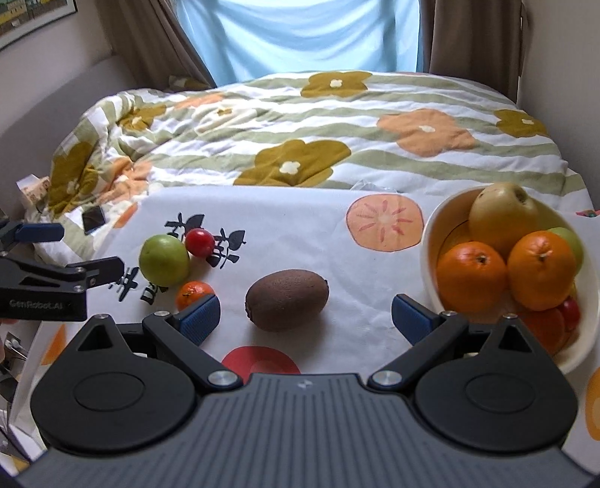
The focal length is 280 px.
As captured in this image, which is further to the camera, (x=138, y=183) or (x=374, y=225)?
(x=138, y=183)

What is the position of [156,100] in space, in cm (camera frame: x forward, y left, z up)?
(115.1, 73.7, 66.0)

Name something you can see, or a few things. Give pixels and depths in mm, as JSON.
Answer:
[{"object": "kiwi", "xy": [287, 299], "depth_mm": 200}]

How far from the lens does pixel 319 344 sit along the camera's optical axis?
20.7 centimetres

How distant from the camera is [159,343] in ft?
0.233

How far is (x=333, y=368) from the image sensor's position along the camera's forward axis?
192mm

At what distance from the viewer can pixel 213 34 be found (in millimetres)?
1237

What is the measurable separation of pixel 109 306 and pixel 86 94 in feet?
4.446

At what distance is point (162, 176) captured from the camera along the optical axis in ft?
2.590

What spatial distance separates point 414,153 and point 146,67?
1601 mm

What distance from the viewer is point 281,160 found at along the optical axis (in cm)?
71.0

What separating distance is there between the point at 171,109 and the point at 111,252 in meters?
0.978

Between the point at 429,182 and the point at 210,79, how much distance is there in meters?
1.442

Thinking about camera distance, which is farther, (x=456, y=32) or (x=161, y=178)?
(x=456, y=32)

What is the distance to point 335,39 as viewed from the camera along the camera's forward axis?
1.203 m

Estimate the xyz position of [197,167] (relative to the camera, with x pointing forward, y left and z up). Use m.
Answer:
(0.788, 0.321, 0.195)

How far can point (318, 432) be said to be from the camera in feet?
0.137
